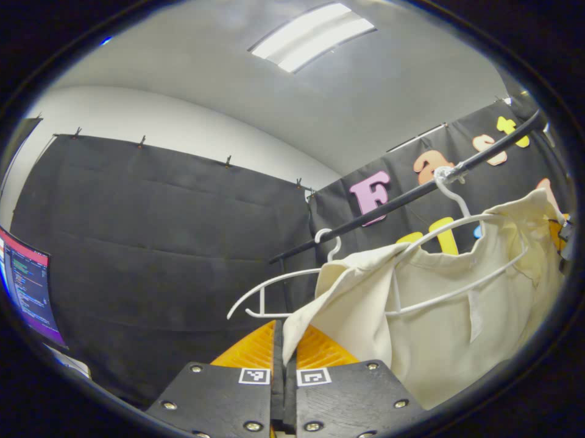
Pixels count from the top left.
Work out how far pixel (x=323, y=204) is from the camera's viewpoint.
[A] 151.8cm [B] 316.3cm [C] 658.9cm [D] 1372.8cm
[A]

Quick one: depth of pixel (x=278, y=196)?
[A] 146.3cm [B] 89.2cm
[A]

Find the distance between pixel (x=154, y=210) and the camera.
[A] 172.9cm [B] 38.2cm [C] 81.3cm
[C]

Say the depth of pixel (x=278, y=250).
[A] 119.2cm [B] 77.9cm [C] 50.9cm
[A]

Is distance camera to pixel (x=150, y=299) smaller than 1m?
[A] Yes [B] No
[A]

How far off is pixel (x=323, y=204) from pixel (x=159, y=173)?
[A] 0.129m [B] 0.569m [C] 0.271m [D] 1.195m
[D]

